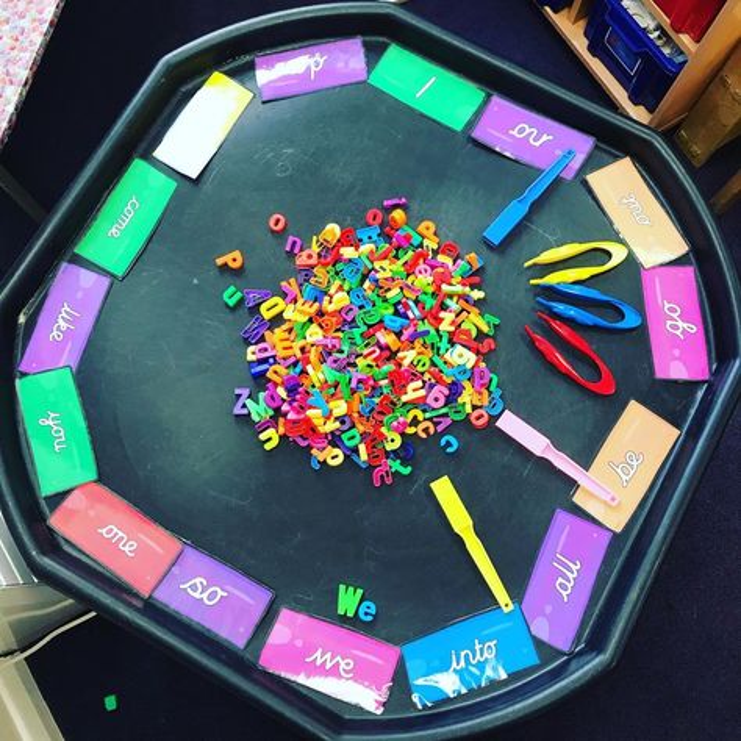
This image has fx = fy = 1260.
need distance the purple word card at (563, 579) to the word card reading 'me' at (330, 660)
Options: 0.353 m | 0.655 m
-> 0.353 m
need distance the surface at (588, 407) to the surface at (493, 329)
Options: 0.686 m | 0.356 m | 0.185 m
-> 0.185 m
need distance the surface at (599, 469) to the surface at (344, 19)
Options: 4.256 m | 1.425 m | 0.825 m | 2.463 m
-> 0.825 m
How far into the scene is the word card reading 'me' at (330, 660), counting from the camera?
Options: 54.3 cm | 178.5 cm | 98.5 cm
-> 178.5 cm
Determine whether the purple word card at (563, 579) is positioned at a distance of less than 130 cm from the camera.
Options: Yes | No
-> No
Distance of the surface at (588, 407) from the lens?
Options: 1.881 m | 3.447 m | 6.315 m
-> 1.881 m
